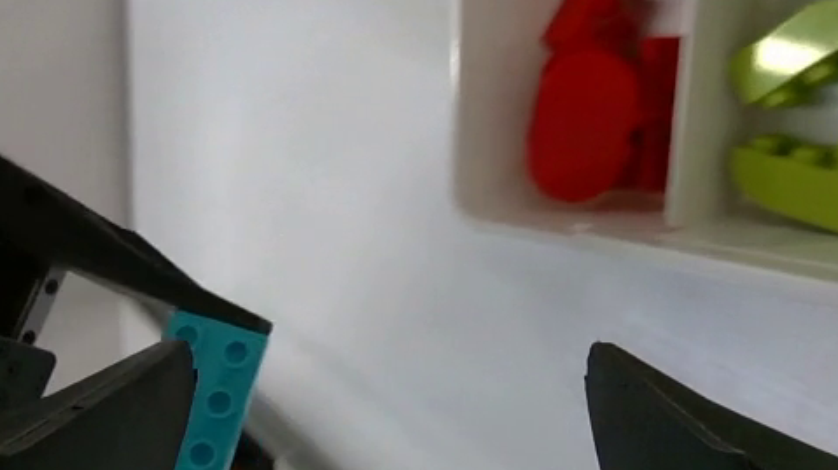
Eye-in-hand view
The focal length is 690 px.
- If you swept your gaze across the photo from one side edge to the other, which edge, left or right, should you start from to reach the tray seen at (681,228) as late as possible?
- Left
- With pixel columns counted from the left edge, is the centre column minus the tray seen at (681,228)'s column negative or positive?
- Negative
